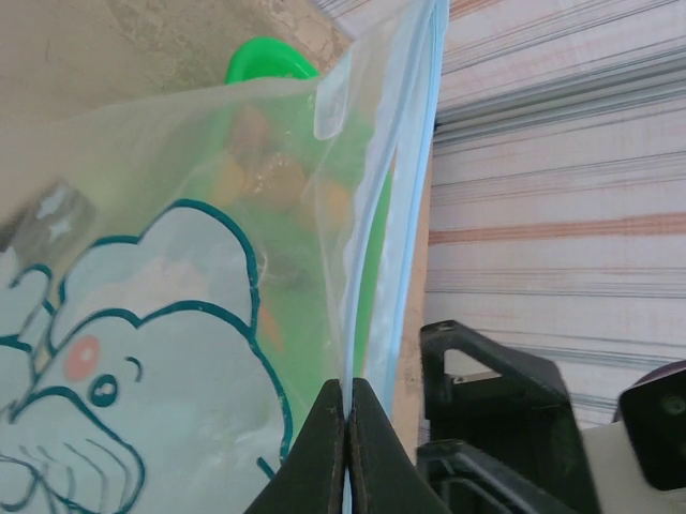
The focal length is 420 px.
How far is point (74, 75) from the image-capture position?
35.0 centimetres

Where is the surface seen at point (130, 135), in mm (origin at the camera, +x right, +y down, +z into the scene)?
(-181, -103, 360)

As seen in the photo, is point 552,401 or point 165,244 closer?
point 552,401

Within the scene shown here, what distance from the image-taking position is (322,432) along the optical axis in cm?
6.8

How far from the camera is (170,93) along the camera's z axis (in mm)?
419

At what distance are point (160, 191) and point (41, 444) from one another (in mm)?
199

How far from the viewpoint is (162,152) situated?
1.187 feet

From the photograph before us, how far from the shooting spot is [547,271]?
0.768 m

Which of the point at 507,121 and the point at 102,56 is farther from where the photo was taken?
the point at 507,121

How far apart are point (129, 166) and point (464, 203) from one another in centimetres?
70.2

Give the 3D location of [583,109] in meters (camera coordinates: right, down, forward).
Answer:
(0.457, -0.270, 0.772)

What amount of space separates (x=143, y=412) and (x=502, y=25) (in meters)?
0.709

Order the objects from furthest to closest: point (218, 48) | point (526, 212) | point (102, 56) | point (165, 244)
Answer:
point (526, 212)
point (218, 48)
point (102, 56)
point (165, 244)

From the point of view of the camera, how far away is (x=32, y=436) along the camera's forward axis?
0.273 metres

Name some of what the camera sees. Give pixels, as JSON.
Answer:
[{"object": "pale blue zipper", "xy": [401, 160]}]

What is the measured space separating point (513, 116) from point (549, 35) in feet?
0.647

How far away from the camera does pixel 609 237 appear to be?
0.716m

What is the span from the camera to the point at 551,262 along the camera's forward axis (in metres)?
0.767
